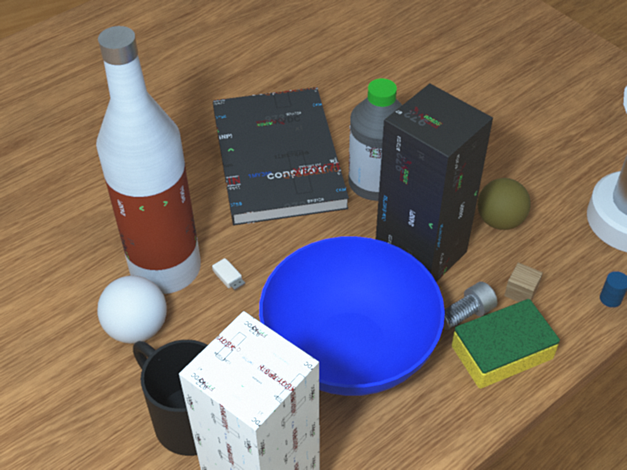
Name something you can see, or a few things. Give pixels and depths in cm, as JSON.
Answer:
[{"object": "book", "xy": [278, 157], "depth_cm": 104.7}, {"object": "ball", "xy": [132, 309], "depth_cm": 85.8}]

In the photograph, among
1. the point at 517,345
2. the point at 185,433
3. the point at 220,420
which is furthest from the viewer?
the point at 517,345

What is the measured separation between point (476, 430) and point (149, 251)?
1.175 feet

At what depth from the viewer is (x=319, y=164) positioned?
1038mm

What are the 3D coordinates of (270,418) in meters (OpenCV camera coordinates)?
(-0.029, 0.125, 0.613)

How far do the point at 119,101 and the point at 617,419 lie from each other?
1.41 metres

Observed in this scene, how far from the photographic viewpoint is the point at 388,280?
36.21 inches

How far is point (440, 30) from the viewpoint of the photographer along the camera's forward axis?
48.36 inches

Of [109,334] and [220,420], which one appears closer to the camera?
[220,420]

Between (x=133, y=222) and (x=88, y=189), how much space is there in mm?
206

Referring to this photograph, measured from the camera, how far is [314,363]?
24.90 inches

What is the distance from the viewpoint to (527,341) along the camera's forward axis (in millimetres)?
862

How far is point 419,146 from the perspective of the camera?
81.3cm

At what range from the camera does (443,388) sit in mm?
869

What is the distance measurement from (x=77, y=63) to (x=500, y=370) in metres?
0.69

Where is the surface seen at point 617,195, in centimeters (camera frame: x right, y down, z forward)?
(32.5, -4.2, 96.4)

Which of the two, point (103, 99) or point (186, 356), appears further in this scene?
point (103, 99)

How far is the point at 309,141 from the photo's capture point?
1064mm
